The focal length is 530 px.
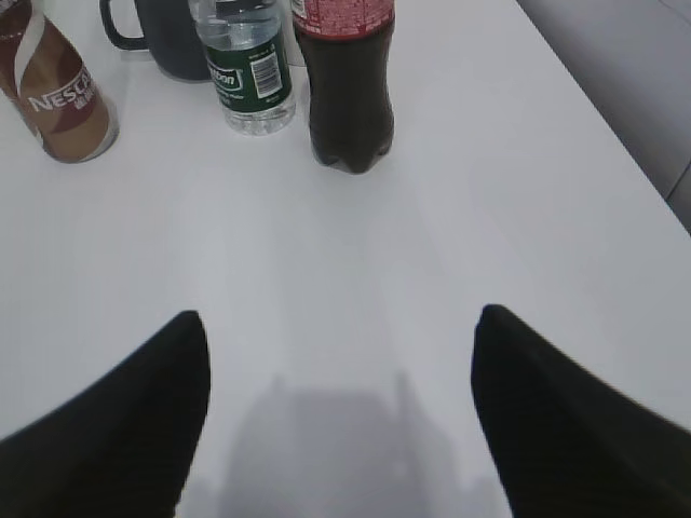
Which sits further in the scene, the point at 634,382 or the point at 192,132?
the point at 192,132

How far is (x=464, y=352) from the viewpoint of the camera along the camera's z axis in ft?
1.038

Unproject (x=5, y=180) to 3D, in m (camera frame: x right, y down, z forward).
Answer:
(-0.265, -0.046, 0.415)

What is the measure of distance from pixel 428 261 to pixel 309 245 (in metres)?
0.082

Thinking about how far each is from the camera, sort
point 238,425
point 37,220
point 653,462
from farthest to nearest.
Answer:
1. point 37,220
2. point 238,425
3. point 653,462

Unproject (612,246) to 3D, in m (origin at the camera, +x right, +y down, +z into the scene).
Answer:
(0.176, 0.005, 0.354)

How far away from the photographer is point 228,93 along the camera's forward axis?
15.85 inches

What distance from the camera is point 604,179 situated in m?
0.387

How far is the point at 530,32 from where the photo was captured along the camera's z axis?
488mm

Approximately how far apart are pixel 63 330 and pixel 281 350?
0.141 metres

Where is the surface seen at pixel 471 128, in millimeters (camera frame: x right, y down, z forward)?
(98, -88, 423)

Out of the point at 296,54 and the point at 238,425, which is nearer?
the point at 238,425

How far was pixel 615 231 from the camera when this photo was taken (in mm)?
361

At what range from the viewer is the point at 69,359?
0.326m

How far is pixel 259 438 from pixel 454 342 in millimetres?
125

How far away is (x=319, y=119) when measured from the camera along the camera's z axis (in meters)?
0.372

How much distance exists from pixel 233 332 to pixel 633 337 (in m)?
0.241

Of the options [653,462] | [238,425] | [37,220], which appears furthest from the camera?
[37,220]

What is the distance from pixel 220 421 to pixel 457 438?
13.1cm

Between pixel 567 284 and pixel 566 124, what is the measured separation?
0.147m

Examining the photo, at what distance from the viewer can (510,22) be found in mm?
498

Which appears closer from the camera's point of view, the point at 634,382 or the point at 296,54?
the point at 634,382

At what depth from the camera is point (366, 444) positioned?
0.948 ft
